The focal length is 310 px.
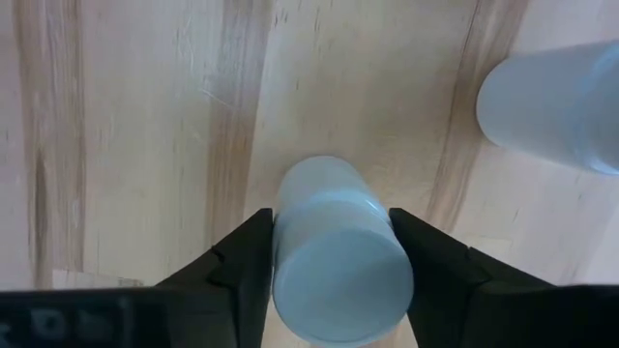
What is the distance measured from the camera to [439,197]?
14.7 cm

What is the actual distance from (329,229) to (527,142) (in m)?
0.08

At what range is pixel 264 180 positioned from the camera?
0.469ft

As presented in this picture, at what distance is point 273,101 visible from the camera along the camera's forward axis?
0.13 meters

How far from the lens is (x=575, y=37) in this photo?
0.13 metres

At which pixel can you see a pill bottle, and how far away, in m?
(337, 253), 0.074 m

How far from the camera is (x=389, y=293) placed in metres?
0.08

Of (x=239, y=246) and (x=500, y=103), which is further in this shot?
(x=500, y=103)

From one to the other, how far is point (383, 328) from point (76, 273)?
15.2cm

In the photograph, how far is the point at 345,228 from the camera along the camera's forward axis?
7.3 cm

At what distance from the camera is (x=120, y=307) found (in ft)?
0.11

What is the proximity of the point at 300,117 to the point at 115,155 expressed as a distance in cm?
8.3

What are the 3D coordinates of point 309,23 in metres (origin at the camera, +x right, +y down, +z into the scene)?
(0.001, -0.060, 0.127)

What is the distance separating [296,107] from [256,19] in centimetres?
3.8

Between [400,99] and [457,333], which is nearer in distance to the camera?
[457,333]

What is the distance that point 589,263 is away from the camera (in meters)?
0.16

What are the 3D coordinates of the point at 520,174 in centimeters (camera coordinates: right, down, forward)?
(10.0, 0.1, 14.6)

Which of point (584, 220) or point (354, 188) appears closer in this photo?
point (354, 188)
